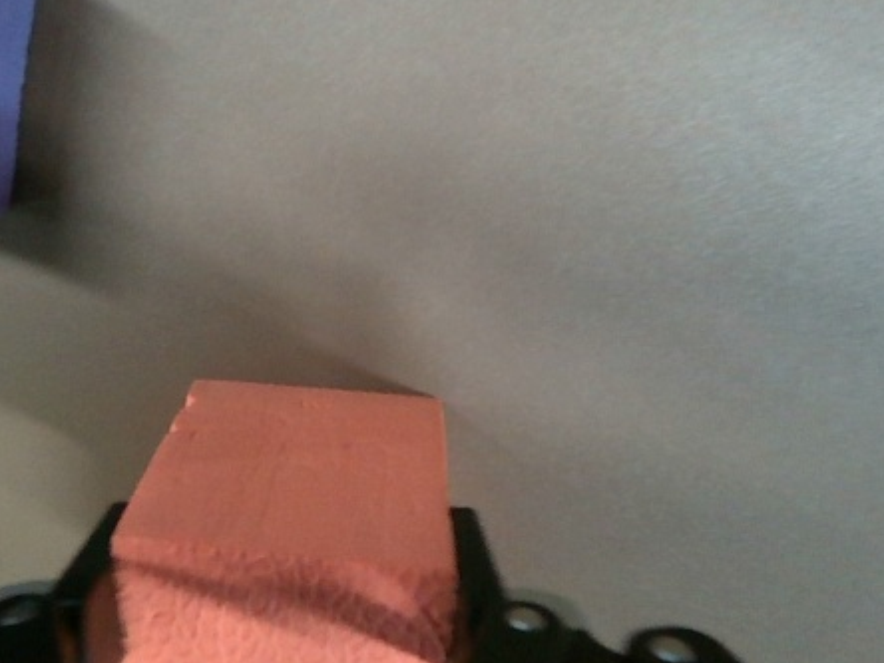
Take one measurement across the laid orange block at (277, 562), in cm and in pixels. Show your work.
True size ≈ 5.7 cm
Edges: (116, 562), (454, 562)
Apparent size = 454 - 116 = 338 px
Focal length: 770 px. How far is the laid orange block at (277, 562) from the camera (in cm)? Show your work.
Depth = focal length · true size / apparent size = 770 · 5.7 / 338 = 13.0 cm
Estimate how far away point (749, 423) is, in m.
0.180
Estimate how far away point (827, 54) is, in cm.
15.2
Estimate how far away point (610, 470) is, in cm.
18.7
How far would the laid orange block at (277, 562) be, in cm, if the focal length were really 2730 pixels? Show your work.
Depth = focal length · true size / apparent size = 2730 · 5.7 / 338 = 46.0 cm
